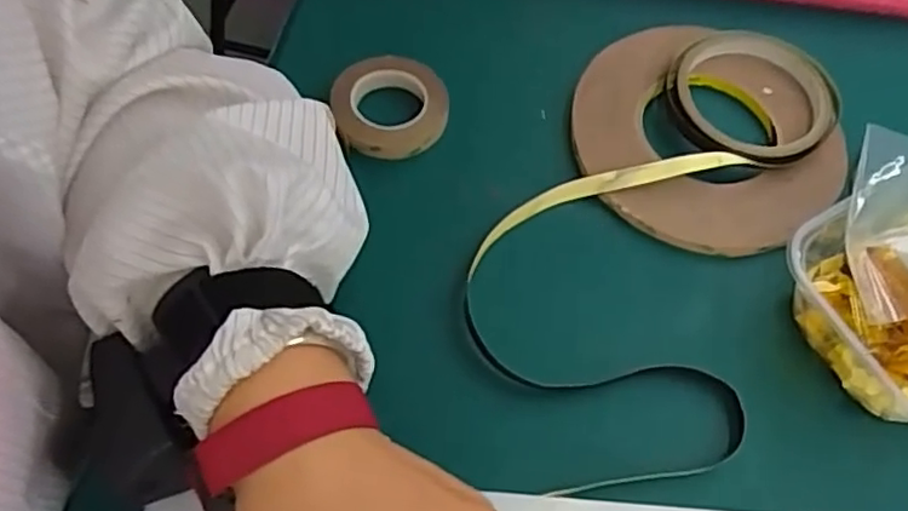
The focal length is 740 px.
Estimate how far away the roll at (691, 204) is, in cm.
41.6
